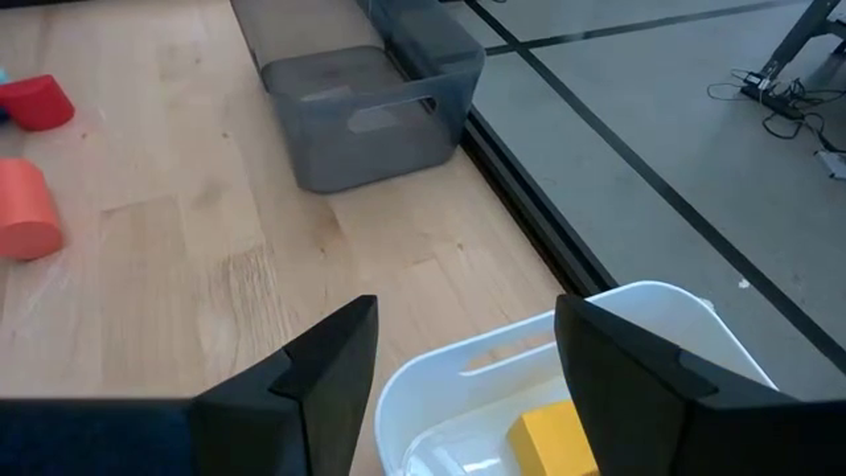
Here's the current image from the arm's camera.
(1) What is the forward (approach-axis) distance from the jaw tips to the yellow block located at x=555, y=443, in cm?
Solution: 4.1cm
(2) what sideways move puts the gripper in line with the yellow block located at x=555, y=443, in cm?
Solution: Right 4.4cm
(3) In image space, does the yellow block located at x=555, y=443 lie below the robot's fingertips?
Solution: Yes
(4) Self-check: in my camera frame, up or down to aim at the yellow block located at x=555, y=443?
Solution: Down
